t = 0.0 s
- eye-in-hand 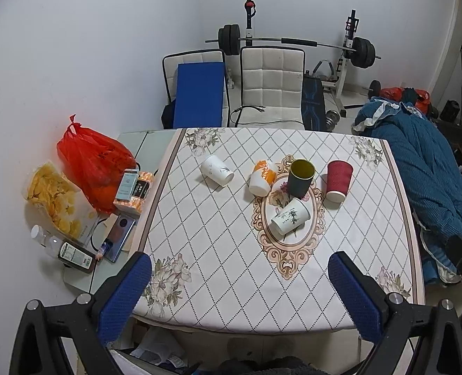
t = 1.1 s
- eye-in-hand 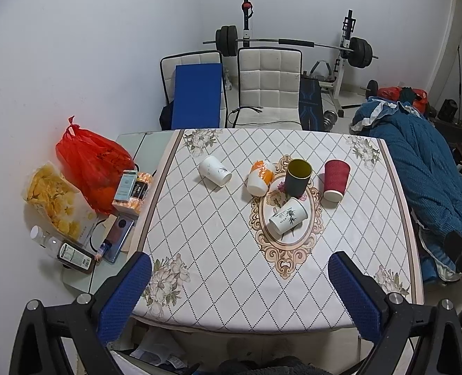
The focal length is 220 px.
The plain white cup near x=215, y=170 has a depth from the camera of 65 cm.
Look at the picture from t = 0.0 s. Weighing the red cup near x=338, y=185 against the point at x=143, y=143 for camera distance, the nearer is the red cup near x=338, y=185.
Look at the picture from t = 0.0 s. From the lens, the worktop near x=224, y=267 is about 53 cm away.
